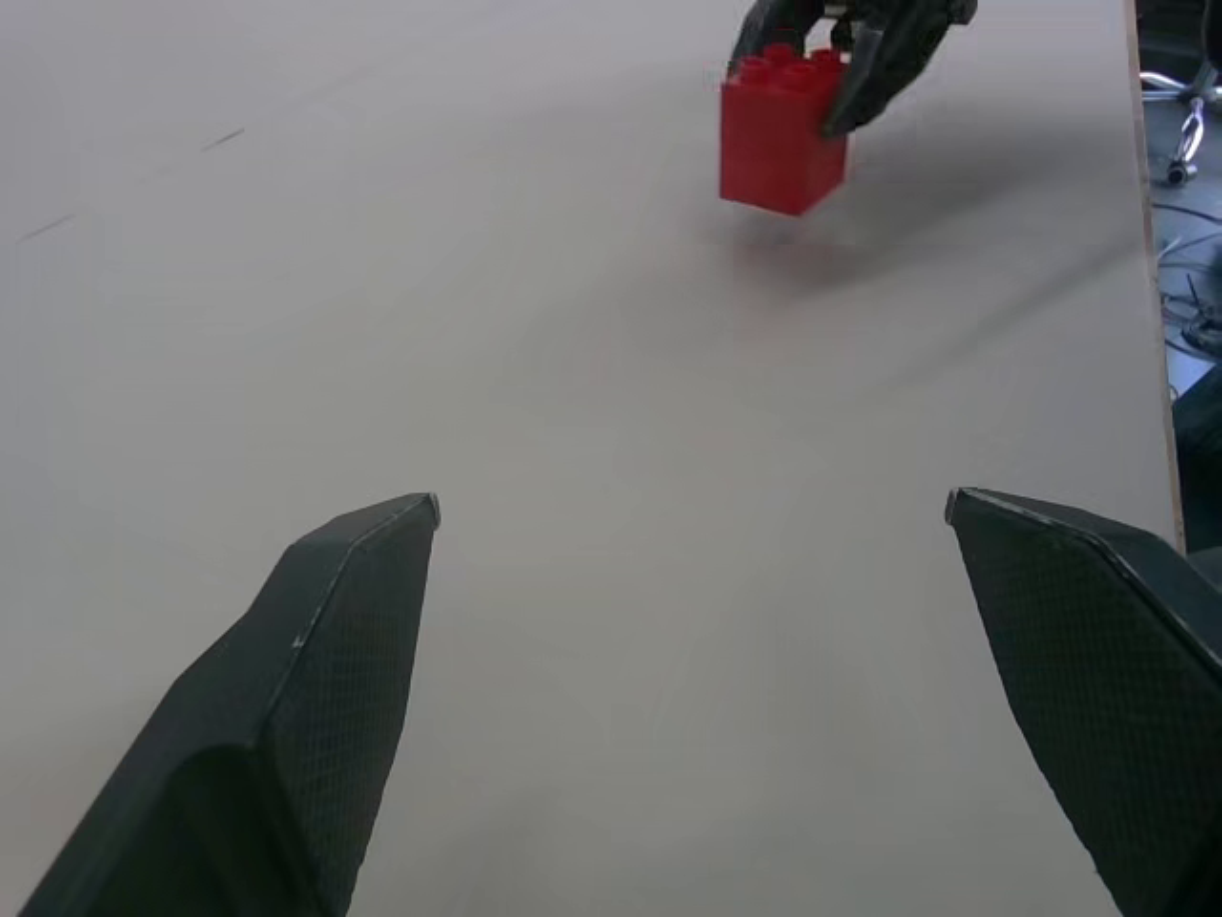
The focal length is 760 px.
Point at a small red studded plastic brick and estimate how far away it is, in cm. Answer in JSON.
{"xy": [783, 167], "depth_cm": 24.2}
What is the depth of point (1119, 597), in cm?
6.9
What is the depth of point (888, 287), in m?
0.250
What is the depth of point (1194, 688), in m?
0.061
